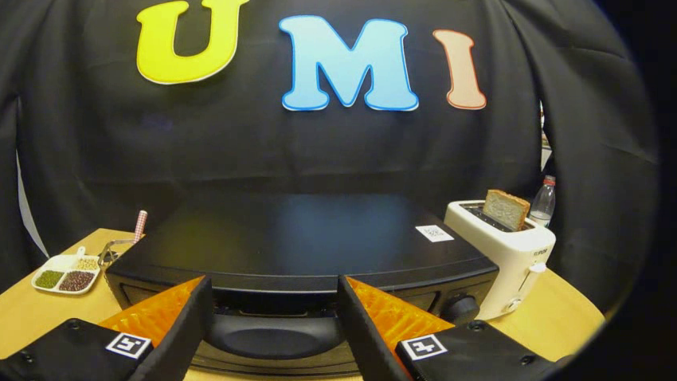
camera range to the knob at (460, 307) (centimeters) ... 17
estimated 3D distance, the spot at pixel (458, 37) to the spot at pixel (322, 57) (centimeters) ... 46
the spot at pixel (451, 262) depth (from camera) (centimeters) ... 19
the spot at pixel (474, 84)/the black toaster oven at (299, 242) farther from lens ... spot at pixel (474, 84)
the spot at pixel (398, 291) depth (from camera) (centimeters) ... 16
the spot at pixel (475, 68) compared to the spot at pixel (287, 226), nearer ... spot at pixel (287, 226)
